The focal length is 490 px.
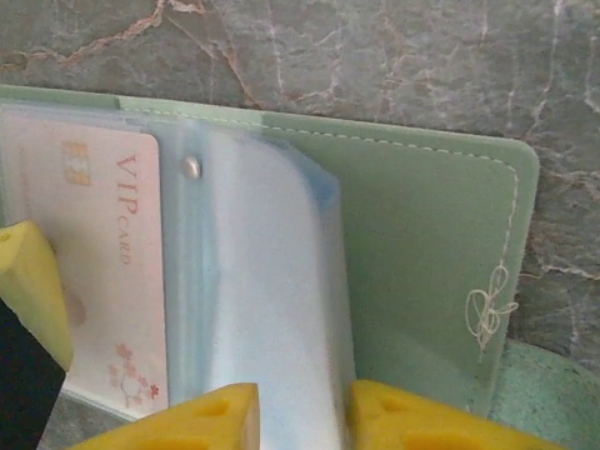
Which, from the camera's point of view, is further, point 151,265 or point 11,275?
point 151,265

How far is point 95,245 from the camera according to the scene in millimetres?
139

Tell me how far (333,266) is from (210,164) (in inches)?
1.52

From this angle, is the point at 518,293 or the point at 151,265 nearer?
the point at 518,293

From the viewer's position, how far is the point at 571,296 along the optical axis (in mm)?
96

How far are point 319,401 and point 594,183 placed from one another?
6.9 centimetres

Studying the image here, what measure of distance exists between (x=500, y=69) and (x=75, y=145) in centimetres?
10.9

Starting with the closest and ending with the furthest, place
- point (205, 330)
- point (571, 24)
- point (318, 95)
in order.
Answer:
point (571, 24) < point (318, 95) < point (205, 330)

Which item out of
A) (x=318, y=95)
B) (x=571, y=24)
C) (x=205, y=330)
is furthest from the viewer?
(x=205, y=330)

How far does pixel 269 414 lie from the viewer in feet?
0.382

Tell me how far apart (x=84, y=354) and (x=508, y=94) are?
0.474ft

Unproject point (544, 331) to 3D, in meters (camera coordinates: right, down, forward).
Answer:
(0.050, 0.022, 0.100)

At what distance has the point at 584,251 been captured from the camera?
0.093m

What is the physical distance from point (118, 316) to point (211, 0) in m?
0.092

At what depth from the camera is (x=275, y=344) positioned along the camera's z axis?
11.2cm

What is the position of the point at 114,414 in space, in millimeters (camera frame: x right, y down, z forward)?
(-64, 65, 168)

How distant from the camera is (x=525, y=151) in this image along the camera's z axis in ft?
0.305

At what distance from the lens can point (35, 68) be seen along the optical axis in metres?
0.143

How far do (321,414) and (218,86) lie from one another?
0.259 ft

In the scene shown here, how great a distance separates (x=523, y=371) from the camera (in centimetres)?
10.3

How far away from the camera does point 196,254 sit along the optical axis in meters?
0.125

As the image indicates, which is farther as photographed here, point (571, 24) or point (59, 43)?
point (59, 43)

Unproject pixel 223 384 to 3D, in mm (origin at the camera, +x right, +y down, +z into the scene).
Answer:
(-20, 42, 130)
